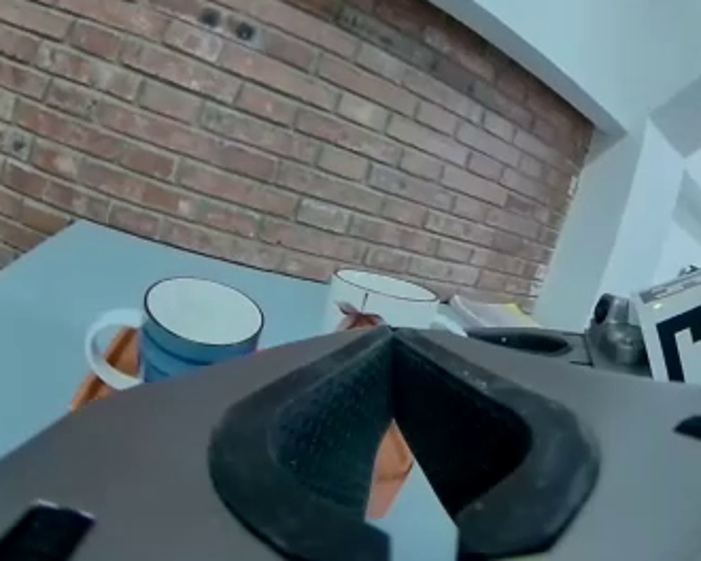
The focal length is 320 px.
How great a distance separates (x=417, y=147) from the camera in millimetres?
649

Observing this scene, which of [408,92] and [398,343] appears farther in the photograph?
[408,92]

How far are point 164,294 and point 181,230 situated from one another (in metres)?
0.45

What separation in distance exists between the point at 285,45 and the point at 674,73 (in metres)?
1.07

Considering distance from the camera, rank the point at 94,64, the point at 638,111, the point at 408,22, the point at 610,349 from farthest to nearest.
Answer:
1. the point at 638,111
2. the point at 408,22
3. the point at 94,64
4. the point at 610,349

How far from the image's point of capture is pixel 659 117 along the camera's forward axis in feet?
2.02

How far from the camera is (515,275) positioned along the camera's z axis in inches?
35.73

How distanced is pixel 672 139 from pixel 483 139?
73.1 centimetres

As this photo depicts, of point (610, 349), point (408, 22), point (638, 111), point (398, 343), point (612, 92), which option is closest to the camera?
point (398, 343)

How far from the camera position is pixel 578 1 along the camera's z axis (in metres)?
0.45

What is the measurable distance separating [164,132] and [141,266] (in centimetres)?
23.7

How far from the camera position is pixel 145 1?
378mm

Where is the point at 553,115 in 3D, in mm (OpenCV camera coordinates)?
(585, -440, 723)

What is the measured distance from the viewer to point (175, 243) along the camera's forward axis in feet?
1.94

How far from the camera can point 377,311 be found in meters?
0.20

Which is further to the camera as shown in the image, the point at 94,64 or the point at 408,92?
the point at 408,92

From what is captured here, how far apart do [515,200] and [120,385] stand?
0.89 metres

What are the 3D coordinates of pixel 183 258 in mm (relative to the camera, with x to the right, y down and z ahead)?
(-311, -29, 583)

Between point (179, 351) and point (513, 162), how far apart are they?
84.5 centimetres

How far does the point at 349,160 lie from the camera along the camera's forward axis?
61.8cm

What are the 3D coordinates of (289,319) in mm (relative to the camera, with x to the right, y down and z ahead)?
(-99, 66, 547)

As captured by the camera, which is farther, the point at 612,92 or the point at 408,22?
the point at 612,92

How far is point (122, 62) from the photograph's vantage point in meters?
0.42
